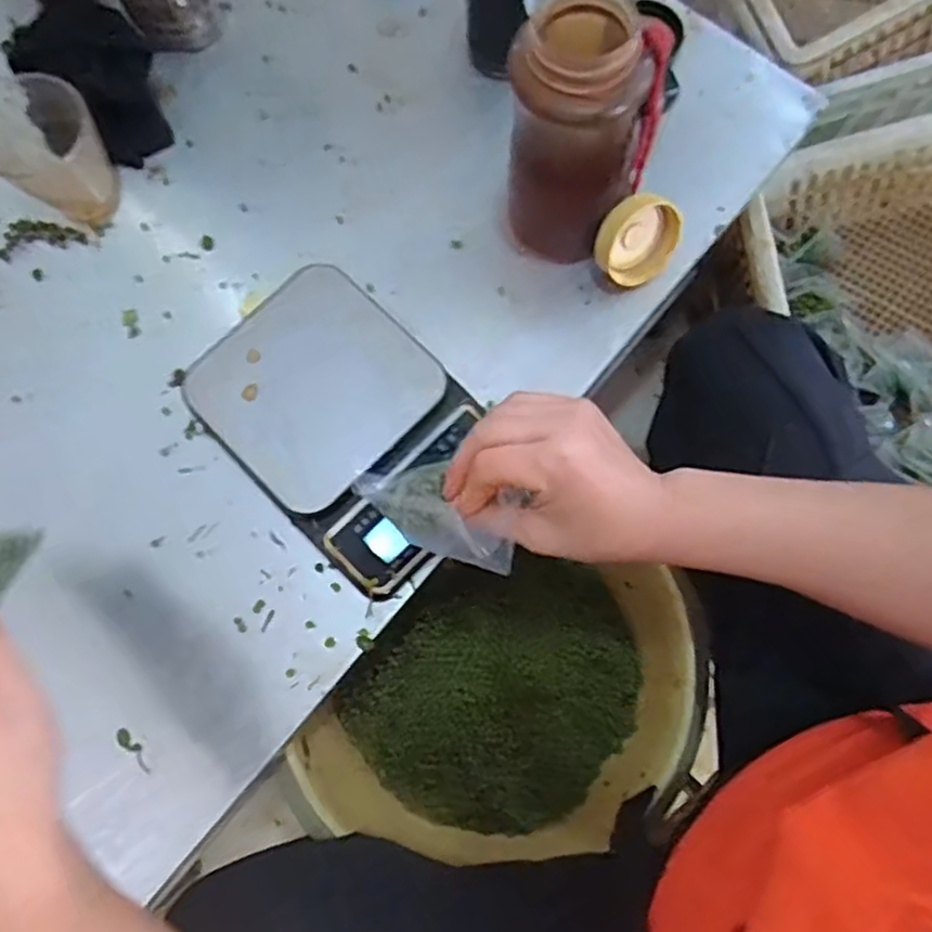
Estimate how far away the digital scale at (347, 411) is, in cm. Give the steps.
Edge pixels: (220, 338), (430, 563)
Physical size ≈ 22.5 cm
Size in pixels = √((430 - 220)² + (563 - 338)²) = 308 px
Focal length ≈ 740 px
Distance = focal length · physical size / size in pixels = 740 · 22.5 / 308 = 54.1 cm
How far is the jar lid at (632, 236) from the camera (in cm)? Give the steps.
Edge pixels: (660, 196), (611, 284)
Physical size ≈ 7.6 cm
Size in pixels = √((660 - 611)² + (284 - 196)²) = 101 px
Distance = focal length · physical size / size in pixels = 740 · 7.6 / 101 = 55.7 cm
